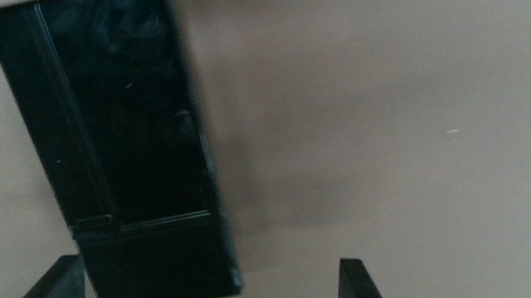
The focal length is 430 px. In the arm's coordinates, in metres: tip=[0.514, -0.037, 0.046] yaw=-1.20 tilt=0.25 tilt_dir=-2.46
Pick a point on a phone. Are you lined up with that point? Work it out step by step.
Phone: at (93, 61)
Spot straight below the gripper: (213, 220)
Error right in the image ~ -0.043 m
Error up in the image ~ 0.074 m
Image right, in the arm's axes = (cos(yaw), sin(yaw)) = (cos(-1.20), sin(-1.20)) = (0.362, -0.932)
Image up, in the arm's axes = (-sin(yaw), cos(yaw)) = (0.932, 0.362)
Move = error right * image right + error up * image up = -0.043 * (0.362, -0.932) + 0.074 * (0.932, 0.362) = (0.053, 0.067) m
Target = tip + move = (0.514, -0.037) + (0.053, 0.067) = (0.567, 0.030) m
Length of the move = sqrt(0.053**2 + 0.067**2) = 0.085 m
Lined up (within 0.02 m)? 0.085 >= 0.02, so no
